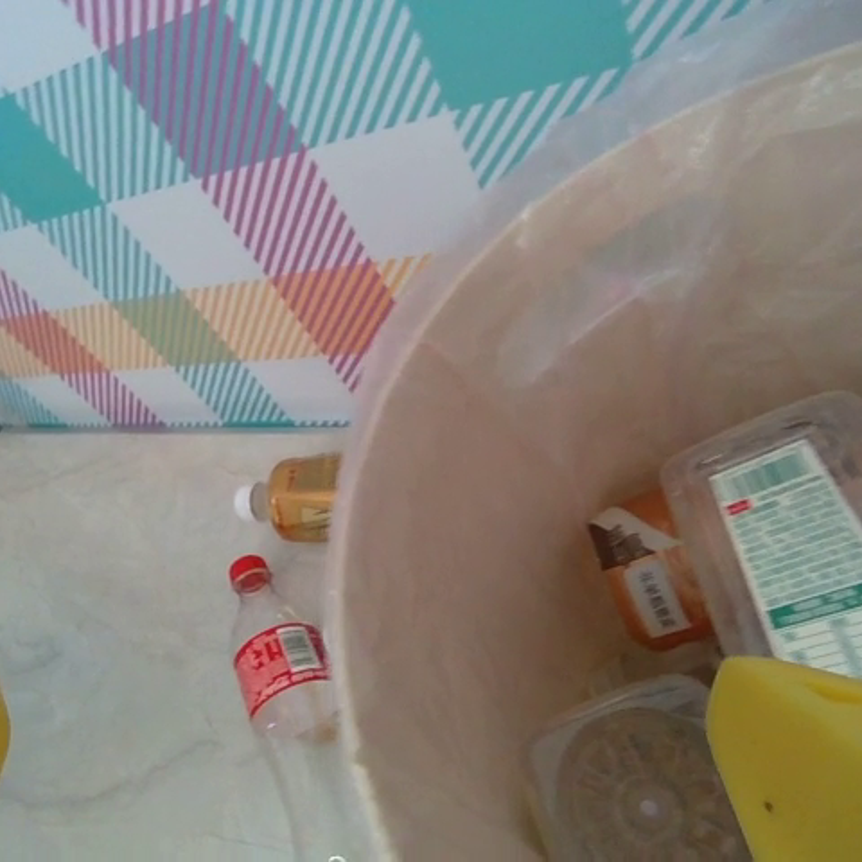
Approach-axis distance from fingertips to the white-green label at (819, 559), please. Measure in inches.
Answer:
Roughly 2.9 inches
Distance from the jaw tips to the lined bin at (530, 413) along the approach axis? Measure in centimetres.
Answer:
Roughly 14.6 centimetres
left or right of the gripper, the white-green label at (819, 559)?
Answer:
Right
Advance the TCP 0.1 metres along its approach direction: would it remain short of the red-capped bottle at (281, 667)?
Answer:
Yes
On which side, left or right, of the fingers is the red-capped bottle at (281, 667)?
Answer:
Left
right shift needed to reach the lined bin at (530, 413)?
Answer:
Yes
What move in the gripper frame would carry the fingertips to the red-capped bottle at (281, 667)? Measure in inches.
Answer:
1.7 inches to the left; 10.0 inches down; 10.4 inches forward
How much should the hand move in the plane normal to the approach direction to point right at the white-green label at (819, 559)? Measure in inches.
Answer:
4.6 inches to the right; 1.3 inches down
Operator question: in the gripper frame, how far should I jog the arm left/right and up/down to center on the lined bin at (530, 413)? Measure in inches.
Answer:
2.4 inches to the right; 1.0 inches down
